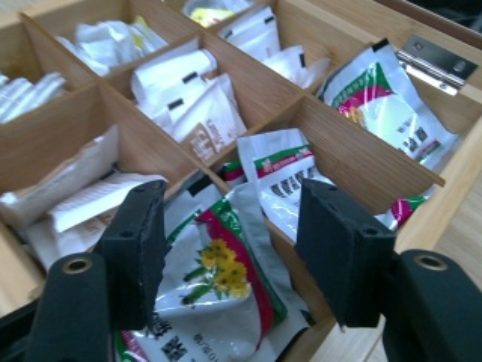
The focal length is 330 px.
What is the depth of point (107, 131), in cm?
15.5
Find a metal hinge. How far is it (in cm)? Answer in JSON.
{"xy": [427, 61], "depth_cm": 18.3}
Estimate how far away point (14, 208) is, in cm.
13.8
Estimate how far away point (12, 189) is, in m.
0.151
